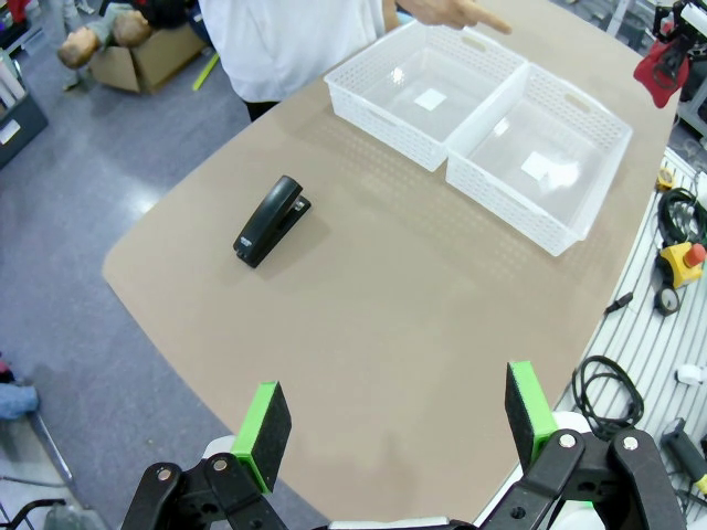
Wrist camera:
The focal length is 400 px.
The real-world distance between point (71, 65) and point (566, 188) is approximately 7.4 ft.
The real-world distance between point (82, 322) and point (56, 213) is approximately 2.3 ft.
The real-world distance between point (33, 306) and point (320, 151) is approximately 5.7 ft.
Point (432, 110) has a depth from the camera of 2.0 ft.
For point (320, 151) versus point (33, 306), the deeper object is point (33, 306).
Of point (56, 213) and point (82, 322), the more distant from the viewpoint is point (56, 213).
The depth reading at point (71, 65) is 5.0 ft.
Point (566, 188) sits 1.8 ft from the camera.
